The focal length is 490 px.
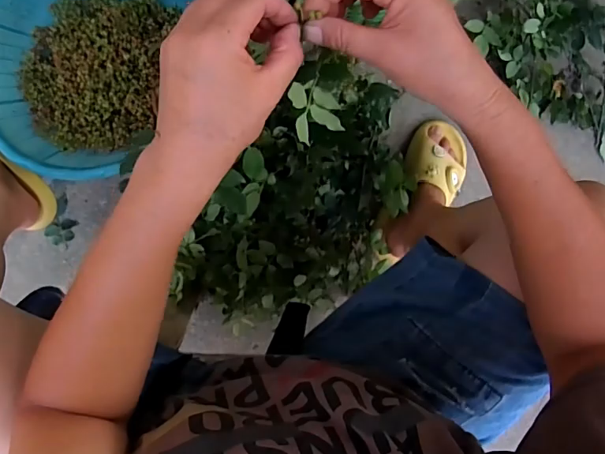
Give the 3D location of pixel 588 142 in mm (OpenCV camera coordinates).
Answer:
(585, -191, 858)

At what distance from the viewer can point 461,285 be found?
1.402 feet

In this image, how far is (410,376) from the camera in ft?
1.367

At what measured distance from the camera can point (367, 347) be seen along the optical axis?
46.9cm

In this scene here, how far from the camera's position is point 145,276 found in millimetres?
298

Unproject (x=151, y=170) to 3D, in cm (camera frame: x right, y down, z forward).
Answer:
(-8.8, -3.5, 27.9)

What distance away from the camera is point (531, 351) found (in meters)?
0.371

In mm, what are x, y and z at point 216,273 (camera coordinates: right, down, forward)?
(-136, 73, 760)

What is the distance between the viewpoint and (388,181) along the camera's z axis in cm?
76.7

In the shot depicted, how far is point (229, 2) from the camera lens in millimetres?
254

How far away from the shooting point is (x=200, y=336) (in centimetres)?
86.2

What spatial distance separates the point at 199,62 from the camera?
249 mm
